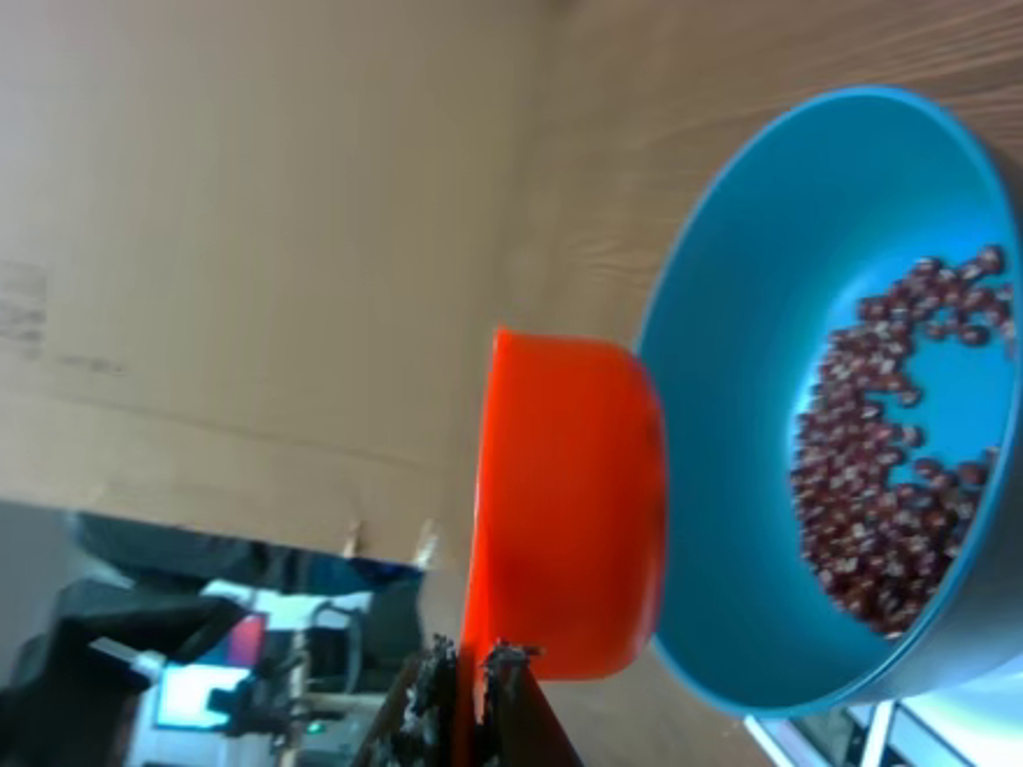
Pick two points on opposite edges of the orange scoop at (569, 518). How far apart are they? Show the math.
Real size ≈ 5.7 cm
Edges: (553, 679), (588, 339)
Size in pixels = sqrt((588 - 553)^2 + (679 - 339)^2) = 342 px
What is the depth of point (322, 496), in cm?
106.9
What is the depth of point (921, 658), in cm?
15.2
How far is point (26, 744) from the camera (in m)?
0.298
